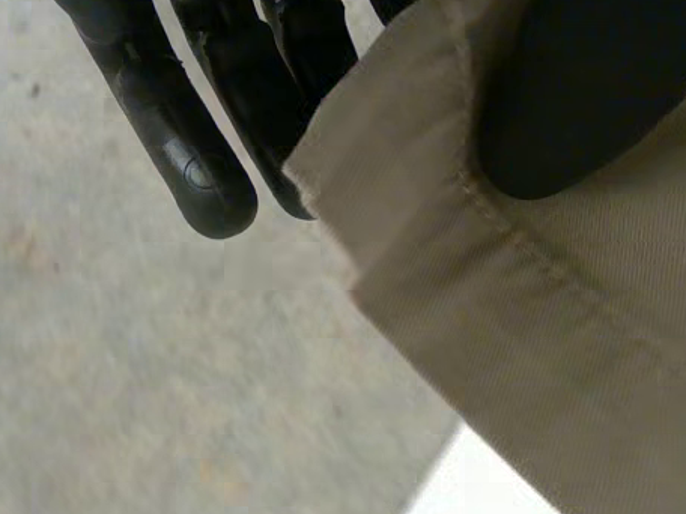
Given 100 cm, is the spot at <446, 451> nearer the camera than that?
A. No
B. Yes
B. Yes
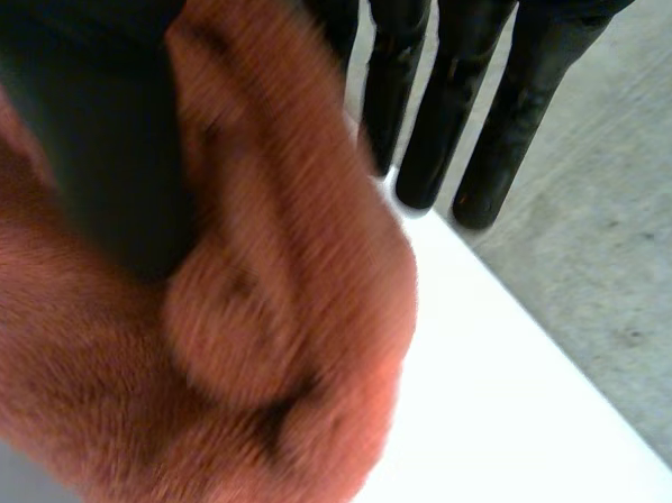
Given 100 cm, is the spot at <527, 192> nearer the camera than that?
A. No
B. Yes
B. Yes
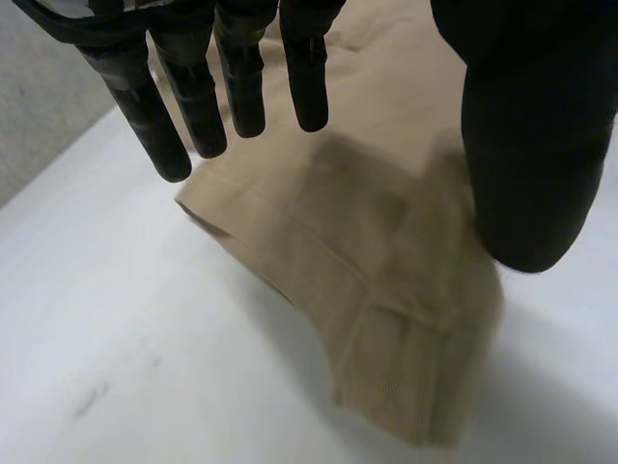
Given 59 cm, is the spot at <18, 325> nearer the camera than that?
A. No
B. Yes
B. Yes
